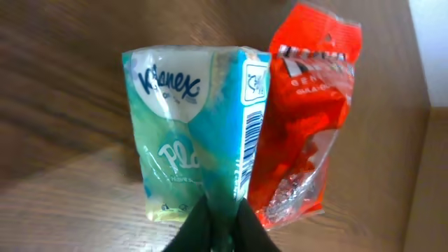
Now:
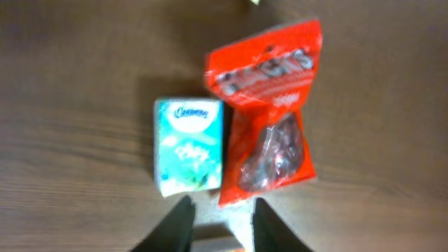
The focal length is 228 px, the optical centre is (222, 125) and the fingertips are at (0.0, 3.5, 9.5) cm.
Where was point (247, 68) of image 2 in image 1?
[306, 51]
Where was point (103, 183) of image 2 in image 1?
[46, 187]
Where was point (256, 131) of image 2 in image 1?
[298, 136]
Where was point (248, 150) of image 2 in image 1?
[285, 160]
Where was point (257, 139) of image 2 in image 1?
[300, 147]
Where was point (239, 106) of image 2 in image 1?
[293, 95]
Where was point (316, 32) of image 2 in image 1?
[358, 43]
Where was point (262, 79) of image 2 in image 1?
[326, 68]
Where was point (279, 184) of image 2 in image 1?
[303, 211]
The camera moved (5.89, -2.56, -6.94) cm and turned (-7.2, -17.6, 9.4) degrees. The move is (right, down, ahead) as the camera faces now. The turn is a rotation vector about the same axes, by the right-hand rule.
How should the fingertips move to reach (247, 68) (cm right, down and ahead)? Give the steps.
Same point in image 1: (306, 51)
Lens distortion: small
With the camera's turn undone = (306, 51) rotated by (7.2, 17.6, -9.4) degrees = (387, -23)
Parallax in x = 387 - 247 = 140 px
Pixels from centre = 387 - 222 = 165 px
Depth = (focal length × move right - pixels from centre × move ahead) / parallax = (228 × 5.89 - 165 × (-6.94)) / 140 = (1342.92 - (-1145.1)) / 140 = 2488.02 / 140 = 17.8 cm
Right of the camera = (x - centre x) × depth / focal length = (247 - 222) × 17.8 / 228 = 2.0 cm
Down from the camera = (y - centre y) × depth / focal length = (68 - 125) × 17.8 / 228 = -4.5 cm
Offset = (right, down, depth) - fingertips = (2.0, -4.5, 17.8) - (0.0, 3.5, 9.5) = (2.0, -8.0, 8.3) cm
Is that point where the fingertips would close? no
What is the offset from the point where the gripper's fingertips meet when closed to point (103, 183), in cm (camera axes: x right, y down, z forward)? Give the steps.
Same point in image 1: (46, 187)
Lens distortion: small
With the camera's turn undone = (46, 187) rotated by (7.2, 17.6, -9.4) degrees = (149, 168)
Parallax in x = 149 - 103 = 46 px
Pixels from centre = 149 - 222 = -73 px
Depth = (focal length × move right - pixels from centre × move ahead) / parallax = (228 × 5.89 - (-73) × (-6.94)) / 46 = (1342.92 - 506.62) / 46 = 836.3 / 46 = 18.2 cm
Right of the camera = (x - centre x) × depth / focal length = (103 - 222) × 18.2 / 228 = -9.5 cm
Down from the camera = (y - centre y) × depth / focal length = (183 - 125) × 18.2 / 228 = 4.6 cm
Offset = (right, down, depth) - fingertips = (-9.5, 4.6, 18.2) - (0.0, 3.5, 9.5) = (-9.5, 1.1, 8.7) cm
Is that point where the fingertips would close? no
